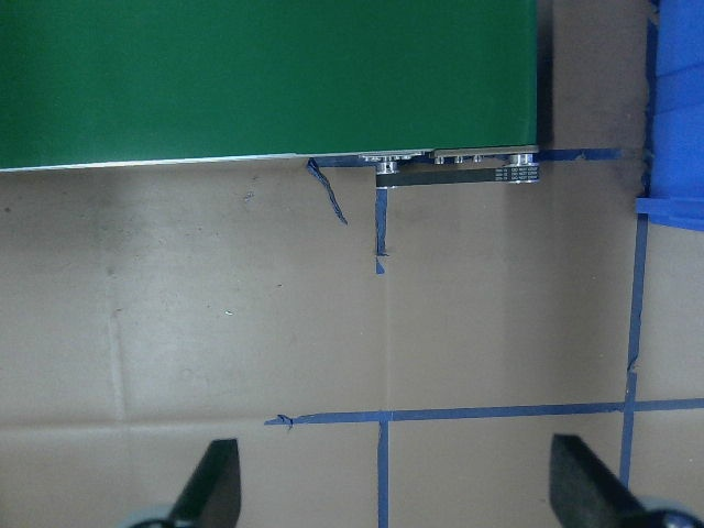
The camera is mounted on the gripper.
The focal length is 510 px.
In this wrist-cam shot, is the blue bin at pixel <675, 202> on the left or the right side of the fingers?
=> Right
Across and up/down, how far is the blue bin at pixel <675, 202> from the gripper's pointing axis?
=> Right 244 mm / up 79 mm
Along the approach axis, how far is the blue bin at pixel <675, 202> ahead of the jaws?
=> Approx. 257 mm
